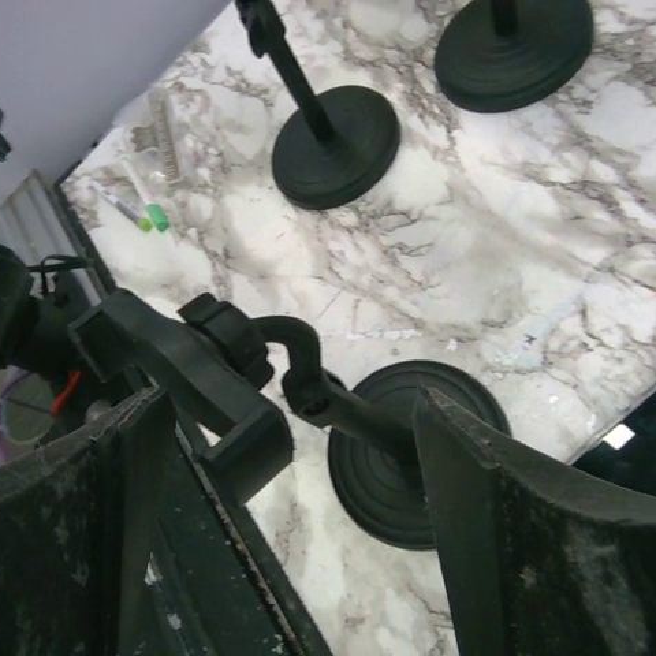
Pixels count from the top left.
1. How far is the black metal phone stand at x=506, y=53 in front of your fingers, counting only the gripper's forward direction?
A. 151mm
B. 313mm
B
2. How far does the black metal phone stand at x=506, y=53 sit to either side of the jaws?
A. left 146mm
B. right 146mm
B
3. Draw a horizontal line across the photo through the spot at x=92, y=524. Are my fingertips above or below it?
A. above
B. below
A
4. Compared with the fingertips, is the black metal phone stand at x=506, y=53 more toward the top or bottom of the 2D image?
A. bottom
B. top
B
